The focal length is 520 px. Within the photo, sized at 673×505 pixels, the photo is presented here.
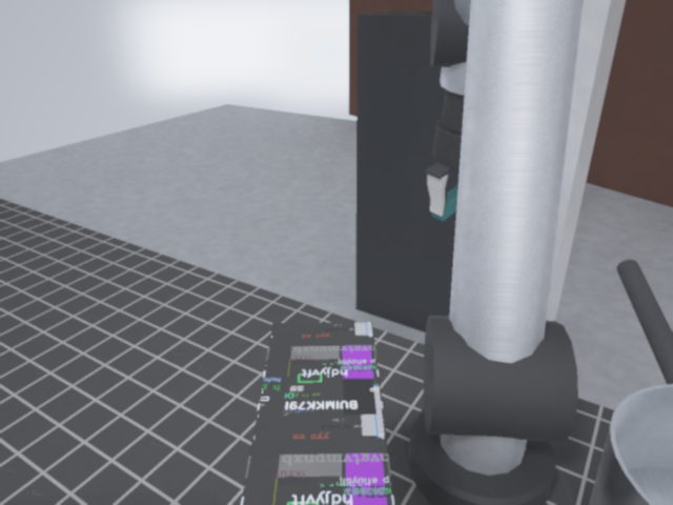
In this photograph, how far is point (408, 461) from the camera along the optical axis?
469mm

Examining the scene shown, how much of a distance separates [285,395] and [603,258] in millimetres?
2685

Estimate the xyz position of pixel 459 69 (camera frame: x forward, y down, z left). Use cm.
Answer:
(57.6, -20.4, -13.7)

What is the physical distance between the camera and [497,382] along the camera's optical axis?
0.374 meters

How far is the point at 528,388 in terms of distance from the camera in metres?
0.371

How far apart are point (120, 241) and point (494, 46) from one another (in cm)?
75.0

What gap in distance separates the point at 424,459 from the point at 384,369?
0.161m

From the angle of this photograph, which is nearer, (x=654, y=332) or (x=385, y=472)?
(x=385, y=472)

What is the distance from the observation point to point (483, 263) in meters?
0.367

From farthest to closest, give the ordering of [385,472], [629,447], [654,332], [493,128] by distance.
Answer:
[654,332]
[629,447]
[493,128]
[385,472]

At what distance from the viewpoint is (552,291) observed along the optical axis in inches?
69.67

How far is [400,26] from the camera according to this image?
5.265 feet

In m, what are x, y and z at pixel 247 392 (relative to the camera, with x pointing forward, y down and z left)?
(0.558, 0.152, 0.096)

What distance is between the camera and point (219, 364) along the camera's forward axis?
60.1cm

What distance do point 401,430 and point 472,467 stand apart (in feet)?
0.326

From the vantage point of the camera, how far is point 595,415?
20.61 inches

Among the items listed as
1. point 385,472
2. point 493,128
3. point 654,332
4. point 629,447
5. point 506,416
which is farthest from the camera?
point 654,332

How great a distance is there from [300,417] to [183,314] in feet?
1.632

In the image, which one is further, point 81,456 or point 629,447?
point 81,456

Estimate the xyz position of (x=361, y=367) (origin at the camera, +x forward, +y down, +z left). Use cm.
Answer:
(26.6, 5.9, -1.3)

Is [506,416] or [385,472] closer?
[385,472]

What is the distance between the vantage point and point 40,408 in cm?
54.1

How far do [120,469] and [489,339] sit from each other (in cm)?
35.0
